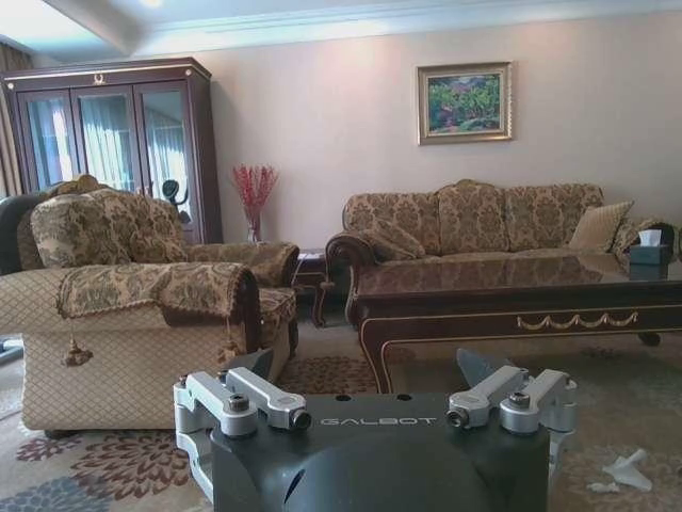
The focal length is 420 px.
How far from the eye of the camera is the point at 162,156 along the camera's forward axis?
3.384 meters

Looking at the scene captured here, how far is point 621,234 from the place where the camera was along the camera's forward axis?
2786mm

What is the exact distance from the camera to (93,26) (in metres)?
3.165

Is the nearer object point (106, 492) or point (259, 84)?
point (106, 492)

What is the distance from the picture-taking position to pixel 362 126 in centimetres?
361.5

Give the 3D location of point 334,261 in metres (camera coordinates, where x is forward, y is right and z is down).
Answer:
(2.861, -0.058, -0.004)

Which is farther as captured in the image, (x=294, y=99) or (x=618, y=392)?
(x=294, y=99)

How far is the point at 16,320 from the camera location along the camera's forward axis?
142.7 centimetres

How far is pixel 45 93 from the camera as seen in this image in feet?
10.911

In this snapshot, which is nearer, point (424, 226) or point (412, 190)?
point (424, 226)

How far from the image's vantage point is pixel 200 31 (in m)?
3.603

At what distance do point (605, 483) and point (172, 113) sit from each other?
3500 millimetres

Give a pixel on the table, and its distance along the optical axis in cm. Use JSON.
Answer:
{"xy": [512, 305], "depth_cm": 160.4}

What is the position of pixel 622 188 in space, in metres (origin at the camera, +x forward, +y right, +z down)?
(3.533, 2.378, -0.630)

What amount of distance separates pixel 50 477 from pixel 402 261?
2.167m

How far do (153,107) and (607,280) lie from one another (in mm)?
3312

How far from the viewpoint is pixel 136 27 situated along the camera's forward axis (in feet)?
11.830

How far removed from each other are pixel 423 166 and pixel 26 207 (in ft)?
9.407
